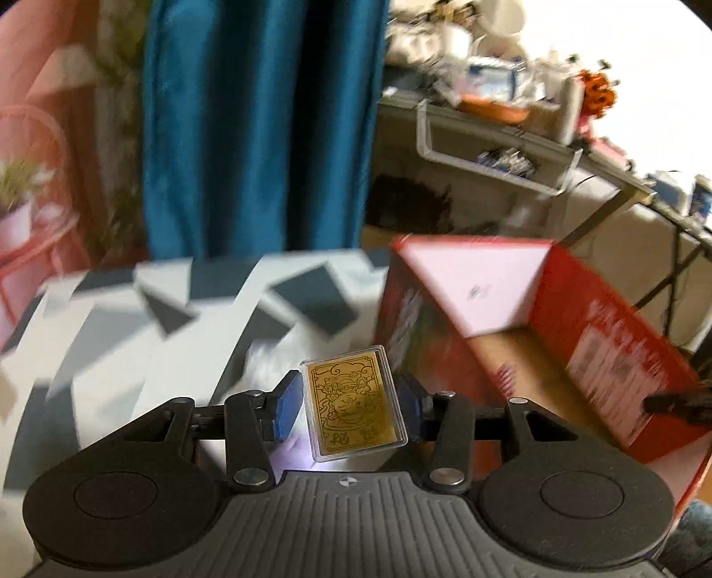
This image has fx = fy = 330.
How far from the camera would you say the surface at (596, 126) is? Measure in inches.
~32in.
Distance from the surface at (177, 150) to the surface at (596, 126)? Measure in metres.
~1.26m.
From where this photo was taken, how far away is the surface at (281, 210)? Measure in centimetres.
~50cm.
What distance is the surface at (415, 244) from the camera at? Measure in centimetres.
~30cm.
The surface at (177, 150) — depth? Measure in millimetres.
~363mm.
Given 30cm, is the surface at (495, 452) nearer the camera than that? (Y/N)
Y.
